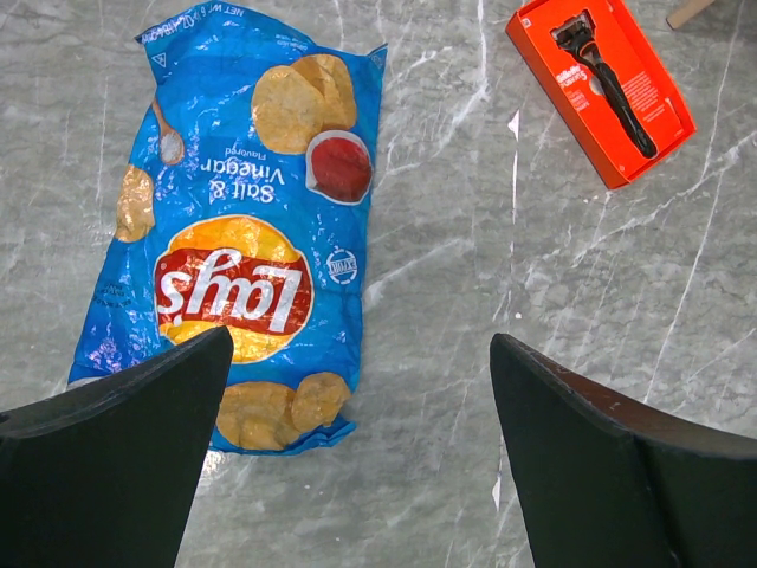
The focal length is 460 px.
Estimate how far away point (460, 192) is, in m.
0.375
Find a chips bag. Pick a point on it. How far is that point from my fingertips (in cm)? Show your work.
Where the fingertips would meet: at (358, 342), depth ≈ 14.9 cm
Chips bag: at (245, 198), depth ≈ 30.0 cm
Ahead = object depth − fingertip depth = 30.0 − 14.9 = 15.1 cm
Right of the fingertips ≈ -7.9 cm
Down from the fingertips ≈ -7.5 cm
Distance = √(ahead² + right² + down²) = √(15.1² + (-7.9)² + (-7.5)²) = 18.6 cm
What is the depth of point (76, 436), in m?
0.074
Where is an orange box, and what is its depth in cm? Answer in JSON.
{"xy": [569, 82], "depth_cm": 39.3}
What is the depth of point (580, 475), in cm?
8.3
